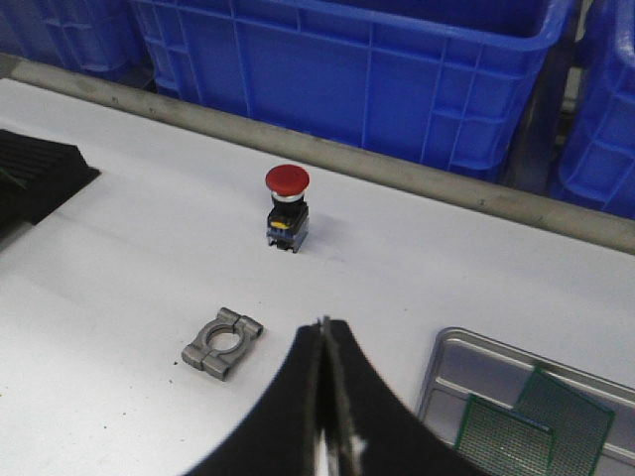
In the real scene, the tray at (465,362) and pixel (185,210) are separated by 12.0 inches, point to point.
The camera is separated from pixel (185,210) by 19.8 inches.
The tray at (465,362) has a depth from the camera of 15.0 inches.
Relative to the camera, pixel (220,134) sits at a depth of 23.2 inches.
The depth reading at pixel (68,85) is 25.2 inches.
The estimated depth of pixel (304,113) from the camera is 20.9 inches.
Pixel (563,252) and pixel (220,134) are 15.5 inches apart.
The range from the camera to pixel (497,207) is 19.9 inches.
